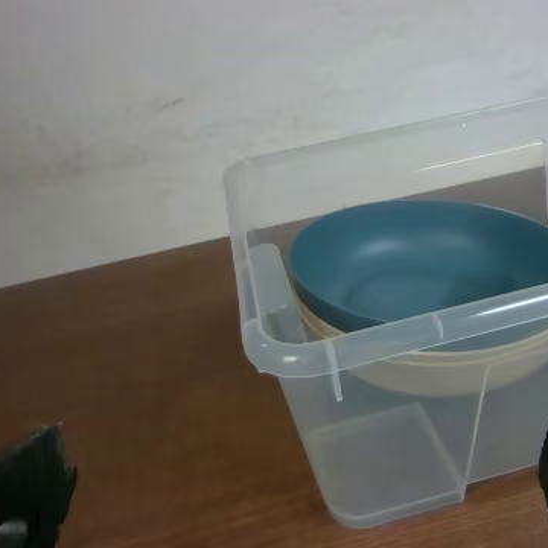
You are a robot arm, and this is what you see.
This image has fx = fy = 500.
If the end effector travels 0.055 metres straight along where it's pointed, does it stop short of the container at (402, 446)? True or false?
True.
If the end effector travels 0.7 metres straight along where it's pointed, does it stop short of the blue bowl at (395, 261)? True or false?
False.
How far across, left or right, is the container at (402, 446) from the jaws?
Right 0.04 metres.
hmm, the blue bowl at (395, 261)... left of my hand or right?
Right.
